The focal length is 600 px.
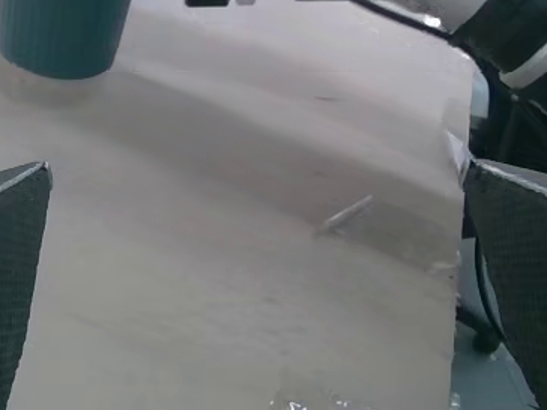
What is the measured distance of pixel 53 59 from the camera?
325 millimetres

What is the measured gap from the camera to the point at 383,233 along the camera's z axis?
1.139ft

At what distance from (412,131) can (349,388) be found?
23.7 centimetres

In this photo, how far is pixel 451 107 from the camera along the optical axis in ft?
1.616

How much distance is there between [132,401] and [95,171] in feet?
0.449

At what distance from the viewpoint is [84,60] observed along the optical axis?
0.334 meters

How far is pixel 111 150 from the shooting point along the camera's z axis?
33.5 centimetres

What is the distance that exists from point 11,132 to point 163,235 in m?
0.111

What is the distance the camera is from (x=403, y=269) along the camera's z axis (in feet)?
1.081

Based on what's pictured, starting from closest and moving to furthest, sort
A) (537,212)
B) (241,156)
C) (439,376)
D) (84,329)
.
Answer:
(537,212), (84,329), (439,376), (241,156)

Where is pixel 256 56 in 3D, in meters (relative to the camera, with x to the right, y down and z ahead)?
(-0.014, -0.120, 0.475)

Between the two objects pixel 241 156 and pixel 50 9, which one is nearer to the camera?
pixel 50 9

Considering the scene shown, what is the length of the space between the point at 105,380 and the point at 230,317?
64 mm

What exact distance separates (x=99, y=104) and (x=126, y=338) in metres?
0.177

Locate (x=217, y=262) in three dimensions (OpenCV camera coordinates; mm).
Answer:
(-28, 28, 294)

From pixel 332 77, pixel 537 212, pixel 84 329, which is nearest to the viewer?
pixel 537 212

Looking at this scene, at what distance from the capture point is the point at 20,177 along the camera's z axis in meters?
0.085

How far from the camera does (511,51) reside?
0.333m

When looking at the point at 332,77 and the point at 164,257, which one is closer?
the point at 164,257

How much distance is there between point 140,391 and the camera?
9.08 inches

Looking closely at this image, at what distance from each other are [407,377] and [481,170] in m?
0.191

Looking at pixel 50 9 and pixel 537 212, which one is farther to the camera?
pixel 50 9

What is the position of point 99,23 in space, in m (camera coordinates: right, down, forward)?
(-0.099, -0.104, 0.324)
